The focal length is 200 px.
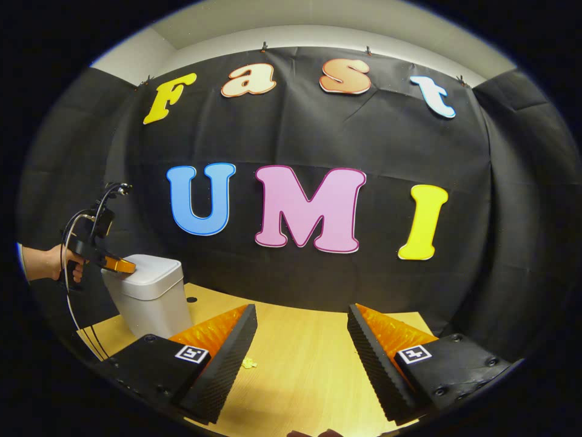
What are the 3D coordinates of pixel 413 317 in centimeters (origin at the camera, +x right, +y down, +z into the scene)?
(53.1, 48.5, 60.7)

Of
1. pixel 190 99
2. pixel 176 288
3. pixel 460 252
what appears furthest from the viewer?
pixel 190 99

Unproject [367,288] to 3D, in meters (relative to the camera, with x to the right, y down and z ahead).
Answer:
(0.298, 0.308, 0.664)

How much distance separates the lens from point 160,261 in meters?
0.487

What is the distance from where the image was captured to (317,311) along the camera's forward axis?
0.708m

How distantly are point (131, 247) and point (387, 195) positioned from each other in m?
1.150

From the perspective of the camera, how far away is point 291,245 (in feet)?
2.229

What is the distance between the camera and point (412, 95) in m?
0.520

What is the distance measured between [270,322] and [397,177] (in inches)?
29.52

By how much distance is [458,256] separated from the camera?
0.568 metres

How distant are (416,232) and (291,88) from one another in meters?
0.793

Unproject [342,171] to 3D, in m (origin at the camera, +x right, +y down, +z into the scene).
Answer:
(0.173, -0.180, 0.614)

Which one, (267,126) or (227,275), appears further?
(227,275)

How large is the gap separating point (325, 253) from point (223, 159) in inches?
21.86

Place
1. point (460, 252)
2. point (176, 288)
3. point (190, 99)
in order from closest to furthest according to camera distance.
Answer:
point (176, 288), point (460, 252), point (190, 99)

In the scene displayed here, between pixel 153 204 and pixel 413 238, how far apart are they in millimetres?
1156

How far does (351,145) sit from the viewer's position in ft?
1.980

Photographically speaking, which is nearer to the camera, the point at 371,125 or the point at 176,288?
the point at 176,288

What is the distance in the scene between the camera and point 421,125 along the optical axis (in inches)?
21.11

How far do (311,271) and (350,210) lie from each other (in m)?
0.284

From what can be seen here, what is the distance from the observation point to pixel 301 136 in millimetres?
631

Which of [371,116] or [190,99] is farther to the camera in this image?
[190,99]

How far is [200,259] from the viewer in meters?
0.775
